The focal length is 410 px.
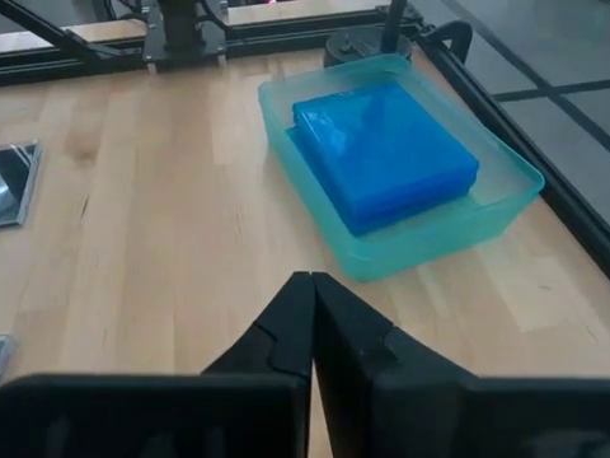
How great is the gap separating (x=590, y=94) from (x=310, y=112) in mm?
2270

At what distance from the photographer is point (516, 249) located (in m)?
0.403

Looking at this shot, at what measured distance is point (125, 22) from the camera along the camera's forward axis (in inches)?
28.30

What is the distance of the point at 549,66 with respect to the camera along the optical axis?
7.724 feet

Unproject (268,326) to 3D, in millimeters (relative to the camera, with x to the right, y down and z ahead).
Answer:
(-7, 18, 74)

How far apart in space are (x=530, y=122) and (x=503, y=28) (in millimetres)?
995

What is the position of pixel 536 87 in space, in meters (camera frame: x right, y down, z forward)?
(1.194, -0.734, 2.212)

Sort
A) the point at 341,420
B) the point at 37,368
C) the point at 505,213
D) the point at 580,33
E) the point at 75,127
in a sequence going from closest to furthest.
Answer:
the point at 341,420 → the point at 37,368 → the point at 505,213 → the point at 75,127 → the point at 580,33

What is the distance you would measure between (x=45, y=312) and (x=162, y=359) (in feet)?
0.406

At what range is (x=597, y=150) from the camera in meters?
1.892

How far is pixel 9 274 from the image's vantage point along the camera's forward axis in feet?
1.226

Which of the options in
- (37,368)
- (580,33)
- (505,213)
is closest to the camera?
(37,368)

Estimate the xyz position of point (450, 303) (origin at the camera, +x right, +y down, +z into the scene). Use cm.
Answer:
(12.4, 6.4, 36.3)

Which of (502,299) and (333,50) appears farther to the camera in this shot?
(333,50)

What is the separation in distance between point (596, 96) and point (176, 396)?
8.754ft

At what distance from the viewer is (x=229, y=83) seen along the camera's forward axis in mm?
591

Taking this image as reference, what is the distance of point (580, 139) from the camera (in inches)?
76.21

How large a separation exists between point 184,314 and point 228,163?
0.654 feet

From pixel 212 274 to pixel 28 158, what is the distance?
11.92 inches

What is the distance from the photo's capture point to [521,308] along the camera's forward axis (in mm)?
360

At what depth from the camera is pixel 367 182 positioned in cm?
41.0

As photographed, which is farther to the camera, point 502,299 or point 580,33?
point 580,33
